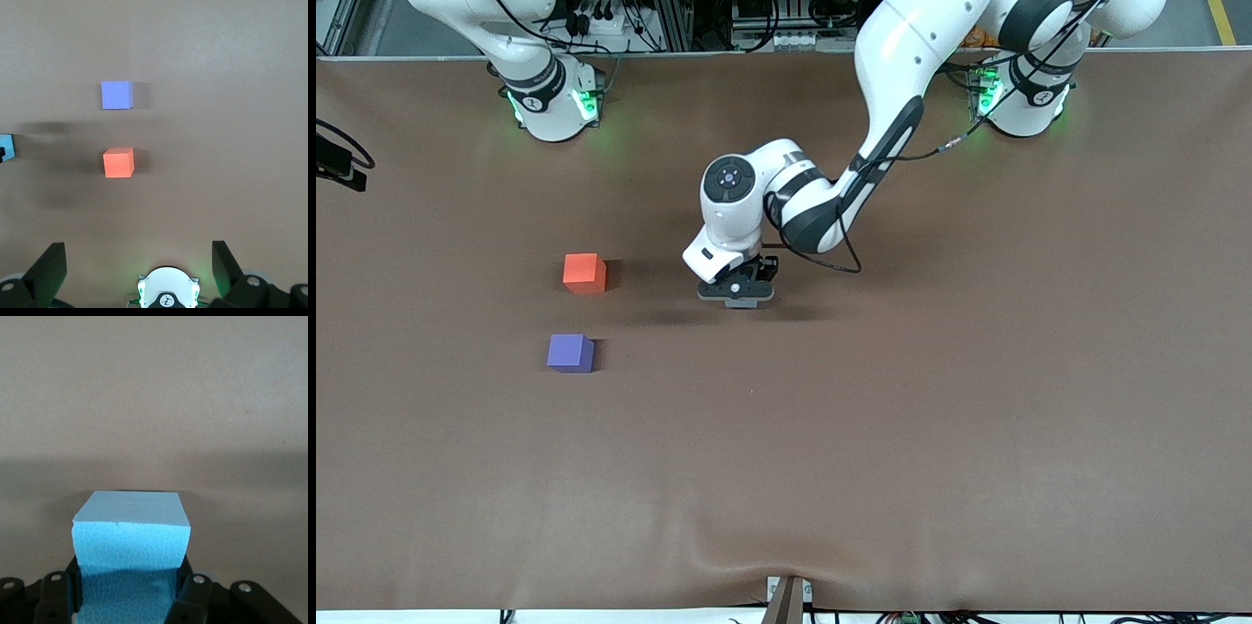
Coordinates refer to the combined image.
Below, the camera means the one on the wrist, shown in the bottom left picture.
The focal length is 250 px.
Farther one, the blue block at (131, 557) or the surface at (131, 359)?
The surface at (131, 359), I'd say.
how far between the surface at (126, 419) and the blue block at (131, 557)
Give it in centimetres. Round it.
~10 centimetres
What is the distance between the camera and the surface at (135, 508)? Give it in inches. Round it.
The camera is 6 inches from the surface at (135, 508).
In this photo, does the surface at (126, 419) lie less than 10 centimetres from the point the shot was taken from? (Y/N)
N
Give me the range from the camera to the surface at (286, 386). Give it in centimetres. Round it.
Around 18 centimetres.
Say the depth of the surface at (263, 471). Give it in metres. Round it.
I'd say 0.19 metres.
